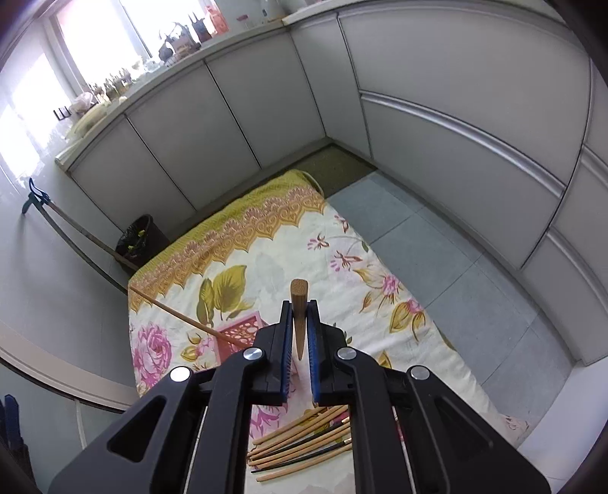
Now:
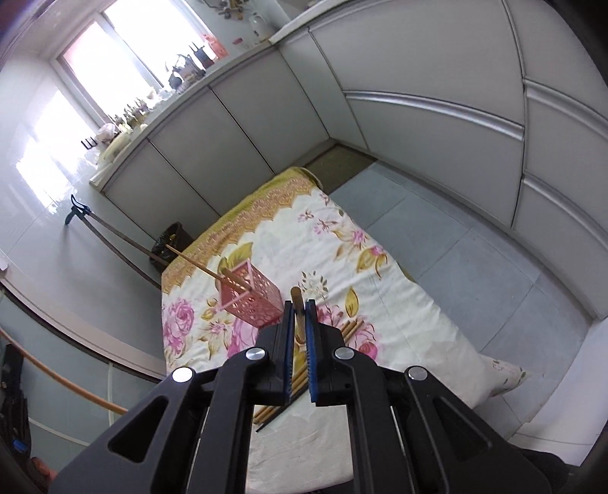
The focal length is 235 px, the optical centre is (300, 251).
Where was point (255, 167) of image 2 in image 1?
[241, 158]
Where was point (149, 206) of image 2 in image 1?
[118, 192]
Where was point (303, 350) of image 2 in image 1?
[323, 420]
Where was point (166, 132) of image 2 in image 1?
[146, 108]
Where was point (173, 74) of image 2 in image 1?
[165, 44]
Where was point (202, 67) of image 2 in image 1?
[198, 41]
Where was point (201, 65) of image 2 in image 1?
[197, 38]
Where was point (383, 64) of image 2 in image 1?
[423, 73]
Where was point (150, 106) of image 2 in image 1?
[134, 78]
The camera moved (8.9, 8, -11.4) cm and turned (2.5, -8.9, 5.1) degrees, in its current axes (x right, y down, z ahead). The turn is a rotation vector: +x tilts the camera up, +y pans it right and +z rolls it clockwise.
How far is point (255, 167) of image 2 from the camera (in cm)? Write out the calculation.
In image 1: (241, 158)
Lens distortion: too large to triangulate
Estimated depth ≈ 121.7 cm
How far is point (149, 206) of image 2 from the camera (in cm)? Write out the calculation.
In image 1: (118, 192)
Lens distortion: too large to triangulate
Estimated depth ≈ 107.5 cm
